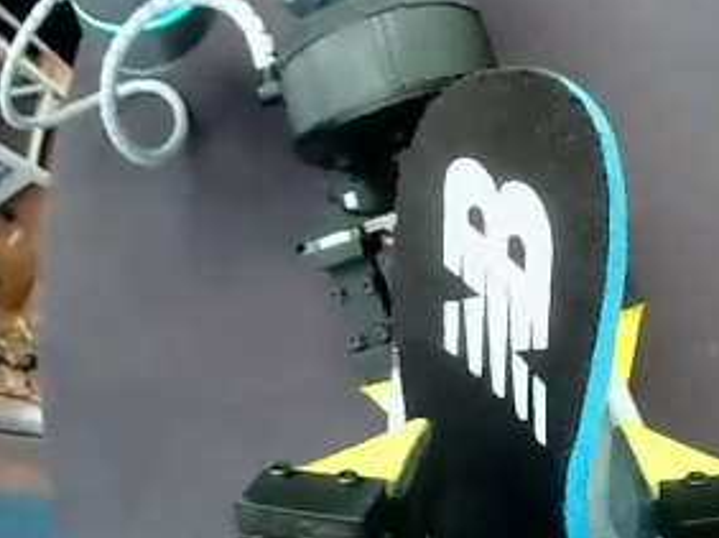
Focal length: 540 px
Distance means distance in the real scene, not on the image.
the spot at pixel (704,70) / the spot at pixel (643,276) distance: 0.127m
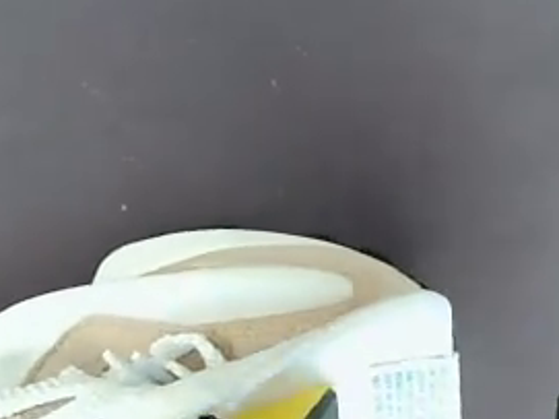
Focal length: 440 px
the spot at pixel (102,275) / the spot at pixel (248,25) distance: 0.110m
